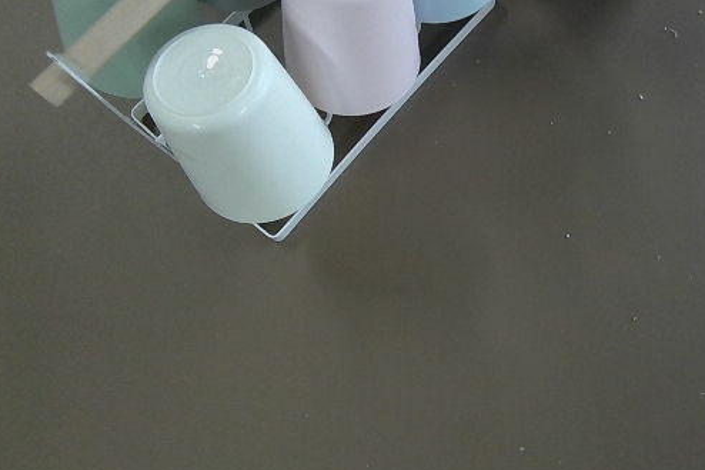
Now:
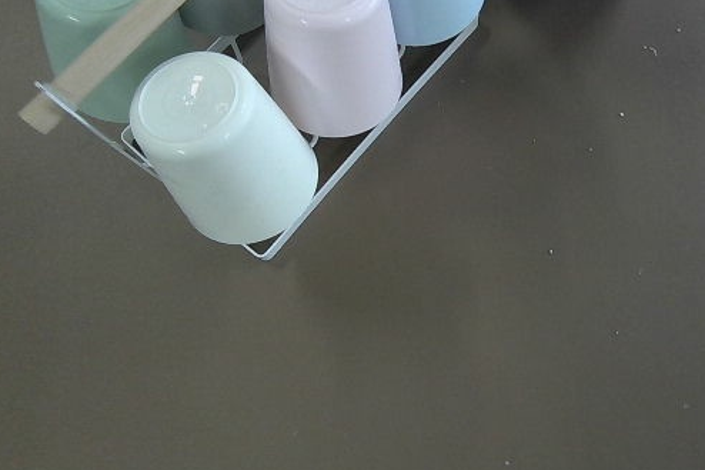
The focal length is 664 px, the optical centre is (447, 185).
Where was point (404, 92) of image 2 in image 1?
[421, 70]
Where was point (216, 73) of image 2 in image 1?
[232, 46]
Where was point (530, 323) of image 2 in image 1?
[545, 308]
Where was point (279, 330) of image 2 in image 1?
[290, 312]
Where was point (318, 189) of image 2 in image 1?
[333, 168]
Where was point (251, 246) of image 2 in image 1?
[263, 226]
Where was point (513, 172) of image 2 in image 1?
[529, 154]
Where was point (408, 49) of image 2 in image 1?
[425, 26]
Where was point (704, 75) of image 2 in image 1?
out of view
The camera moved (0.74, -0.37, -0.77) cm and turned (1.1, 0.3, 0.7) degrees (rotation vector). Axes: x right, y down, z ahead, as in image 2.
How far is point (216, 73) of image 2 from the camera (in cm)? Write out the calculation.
Match in image 1: (232, 46)
Lens distortion: small
Corrected for the turn = (232, 46) rotated by (-1.1, -0.3, -0.7) degrees = (227, 62)
Shift in x = 227 − 216 = 11 px
Pixels from centre = 227 − 447 = -220 px
Depth = (focal length × move right − pixels from centre × move ahead) / shift = (664 × 0.74 − (-220) × (-0.77)) / 11 = (491.36 − 169.4) / 11 = 321.96 / 11 = 29.3 cm
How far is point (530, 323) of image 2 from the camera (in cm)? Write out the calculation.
Match in image 1: (545, 308)
Lens distortion: small
Corrected for the turn = (545, 308) rotated by (-1.1, -0.3, -0.7) degrees = (543, 320)
Shift in x = 543 − 530 = 13 px
Pixels from centre = 543 − 447 = 96 px
Depth = (focal length × move right − pixels from centre × move ahead) / shift = (664 × 0.74 − 96 × (-0.77)) / 13 = (491.36 − (-73.92)) / 13 = 565.28 / 13 = 43.5 cm
